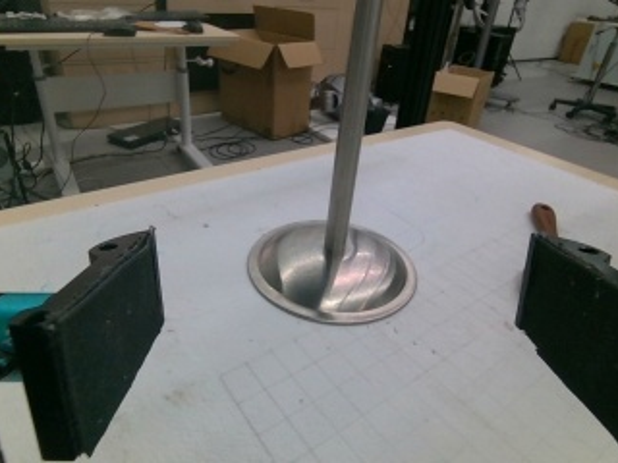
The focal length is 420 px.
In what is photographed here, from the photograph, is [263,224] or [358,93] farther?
[263,224]

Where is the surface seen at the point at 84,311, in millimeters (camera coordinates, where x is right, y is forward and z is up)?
(-35, 64, -12)

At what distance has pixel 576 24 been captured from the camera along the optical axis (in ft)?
15.026

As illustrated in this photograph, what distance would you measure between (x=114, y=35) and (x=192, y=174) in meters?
1.169

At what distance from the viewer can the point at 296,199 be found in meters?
0.484

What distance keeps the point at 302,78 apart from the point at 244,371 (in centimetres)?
230.5

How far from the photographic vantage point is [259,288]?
0.342 meters

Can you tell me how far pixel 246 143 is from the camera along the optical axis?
2366 mm

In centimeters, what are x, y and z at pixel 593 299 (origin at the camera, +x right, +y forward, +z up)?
(5.1, 7.6, -1.2)

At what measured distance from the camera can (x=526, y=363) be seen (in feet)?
0.986

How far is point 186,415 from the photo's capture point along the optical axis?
0.803 ft

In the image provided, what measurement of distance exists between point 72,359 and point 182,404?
0.213m

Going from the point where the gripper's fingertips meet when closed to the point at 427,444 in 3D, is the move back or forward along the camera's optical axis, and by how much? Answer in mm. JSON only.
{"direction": "forward", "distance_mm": 129}

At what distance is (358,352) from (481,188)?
348 mm

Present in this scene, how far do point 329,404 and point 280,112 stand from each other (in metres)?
2.272

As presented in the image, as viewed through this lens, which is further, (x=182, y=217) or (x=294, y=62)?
(x=294, y=62)

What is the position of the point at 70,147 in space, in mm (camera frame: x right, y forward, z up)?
(-1230, 2117, 433)

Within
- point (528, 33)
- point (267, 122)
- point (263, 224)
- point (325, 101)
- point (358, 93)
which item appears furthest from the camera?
point (528, 33)

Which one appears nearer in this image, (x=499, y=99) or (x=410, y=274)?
(x=410, y=274)

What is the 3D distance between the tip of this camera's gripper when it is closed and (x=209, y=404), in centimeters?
18.3

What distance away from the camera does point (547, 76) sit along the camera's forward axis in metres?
4.828

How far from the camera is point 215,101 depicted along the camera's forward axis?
2.712 m

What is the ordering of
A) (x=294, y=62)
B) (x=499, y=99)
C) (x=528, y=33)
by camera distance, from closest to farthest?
(x=294, y=62), (x=499, y=99), (x=528, y=33)

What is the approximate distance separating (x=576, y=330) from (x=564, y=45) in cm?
580.2

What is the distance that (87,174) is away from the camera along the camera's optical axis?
189.7 centimetres

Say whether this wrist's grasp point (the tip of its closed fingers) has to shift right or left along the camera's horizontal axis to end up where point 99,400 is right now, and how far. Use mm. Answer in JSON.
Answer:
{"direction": "left", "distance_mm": 41}

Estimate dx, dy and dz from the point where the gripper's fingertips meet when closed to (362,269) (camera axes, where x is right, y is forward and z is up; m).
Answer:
(0.040, 0.257, -0.026)
